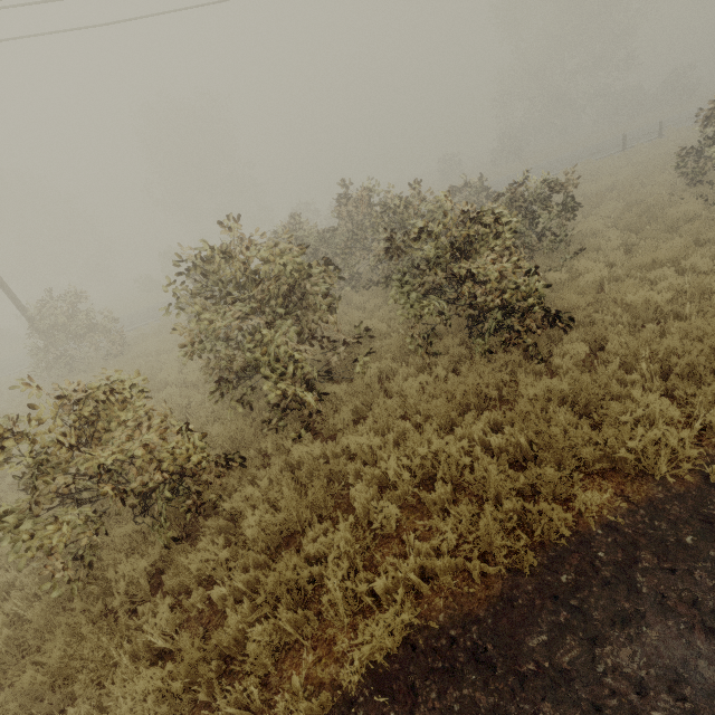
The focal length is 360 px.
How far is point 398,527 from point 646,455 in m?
3.00

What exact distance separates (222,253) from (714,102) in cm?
1312

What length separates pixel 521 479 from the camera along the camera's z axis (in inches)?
159

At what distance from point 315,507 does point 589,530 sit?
325 centimetres

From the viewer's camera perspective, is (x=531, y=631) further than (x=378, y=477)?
No

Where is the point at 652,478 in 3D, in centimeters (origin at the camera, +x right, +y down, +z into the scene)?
(336, 138, 407)

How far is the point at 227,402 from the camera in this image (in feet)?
28.1

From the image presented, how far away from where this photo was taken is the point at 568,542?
376 centimetres

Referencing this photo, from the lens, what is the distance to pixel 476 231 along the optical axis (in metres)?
6.20

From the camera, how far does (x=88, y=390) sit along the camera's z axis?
4.65 metres

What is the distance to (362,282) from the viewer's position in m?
13.8

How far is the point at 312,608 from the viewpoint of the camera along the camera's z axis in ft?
12.9

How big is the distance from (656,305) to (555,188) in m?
4.25

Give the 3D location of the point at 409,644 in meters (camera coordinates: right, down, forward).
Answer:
(0.49, 2.73, 3.41)

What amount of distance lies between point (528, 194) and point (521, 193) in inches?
20.4

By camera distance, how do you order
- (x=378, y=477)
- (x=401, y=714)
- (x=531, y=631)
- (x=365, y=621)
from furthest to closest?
(x=378, y=477) → (x=365, y=621) → (x=531, y=631) → (x=401, y=714)

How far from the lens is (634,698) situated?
269 centimetres

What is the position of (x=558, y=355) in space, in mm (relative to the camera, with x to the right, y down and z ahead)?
(3530, -29, 6293)

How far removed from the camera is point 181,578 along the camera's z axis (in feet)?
14.9

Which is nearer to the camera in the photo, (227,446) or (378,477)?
(378,477)

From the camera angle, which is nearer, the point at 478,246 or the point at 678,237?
the point at 478,246

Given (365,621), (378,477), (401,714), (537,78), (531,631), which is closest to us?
(401,714)
